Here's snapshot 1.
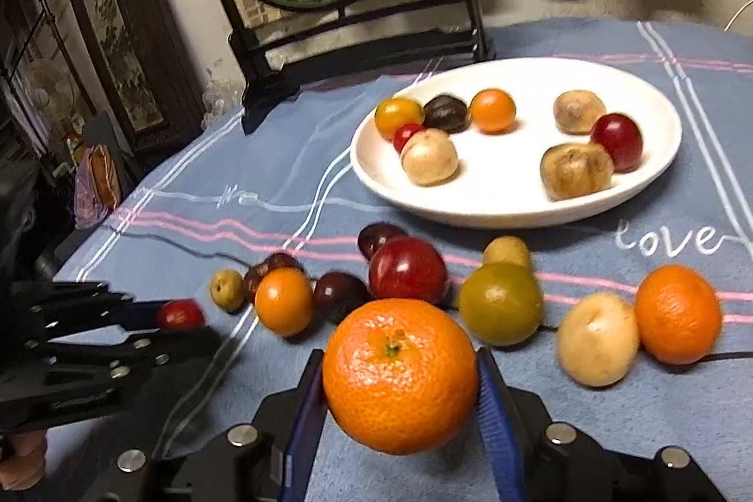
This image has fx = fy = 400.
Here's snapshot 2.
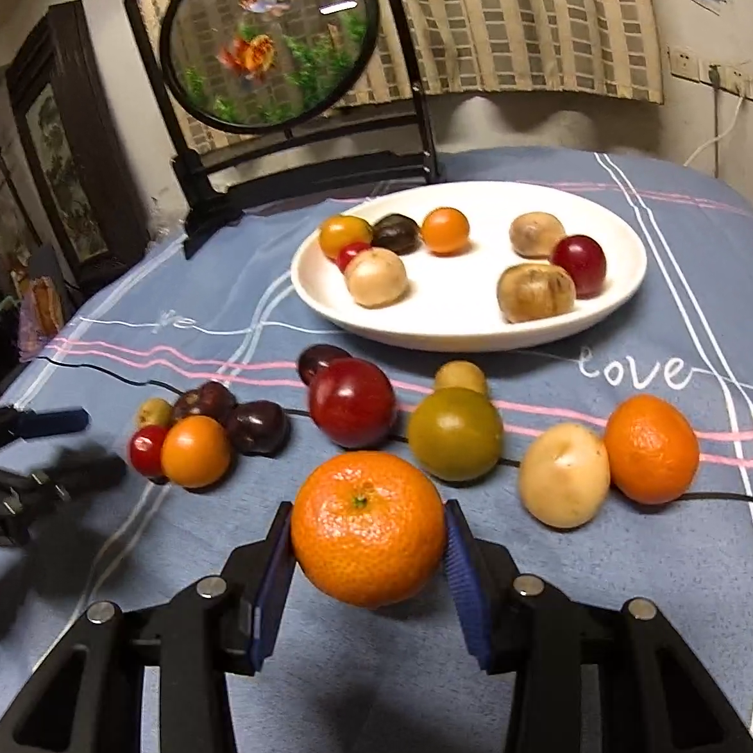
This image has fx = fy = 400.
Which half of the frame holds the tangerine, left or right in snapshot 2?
Left
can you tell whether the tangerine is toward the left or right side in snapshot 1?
Right
